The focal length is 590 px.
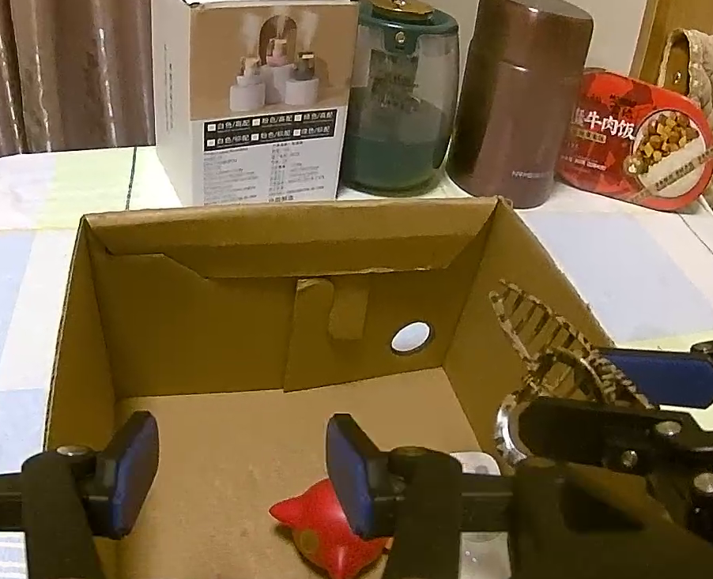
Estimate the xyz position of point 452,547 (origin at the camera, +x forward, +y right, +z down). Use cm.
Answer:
(7.3, 1.4, 3.4)

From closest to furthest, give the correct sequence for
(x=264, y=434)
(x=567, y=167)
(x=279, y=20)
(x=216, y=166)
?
(x=264, y=434) < (x=279, y=20) < (x=216, y=166) < (x=567, y=167)

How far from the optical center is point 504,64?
48.5 centimetres

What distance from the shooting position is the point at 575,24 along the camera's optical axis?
46.2 cm

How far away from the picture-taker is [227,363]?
0.32 meters

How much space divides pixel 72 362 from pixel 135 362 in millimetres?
110

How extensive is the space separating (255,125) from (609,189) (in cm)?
39.7

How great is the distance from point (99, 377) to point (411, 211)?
0.17 meters

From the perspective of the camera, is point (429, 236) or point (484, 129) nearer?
point (429, 236)

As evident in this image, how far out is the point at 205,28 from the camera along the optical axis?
1.185 ft

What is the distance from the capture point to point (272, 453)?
1.032 ft

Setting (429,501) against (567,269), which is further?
(567,269)

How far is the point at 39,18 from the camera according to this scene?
1.02 metres

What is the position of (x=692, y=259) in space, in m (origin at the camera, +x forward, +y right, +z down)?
(0.545, 0.355, -0.029)

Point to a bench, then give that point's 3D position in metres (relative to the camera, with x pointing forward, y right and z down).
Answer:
(0, 271), at (0.382, -0.263, -0.013)

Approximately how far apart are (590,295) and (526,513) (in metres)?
0.42

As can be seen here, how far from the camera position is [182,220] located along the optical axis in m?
0.26

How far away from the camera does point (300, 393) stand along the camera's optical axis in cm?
34.8
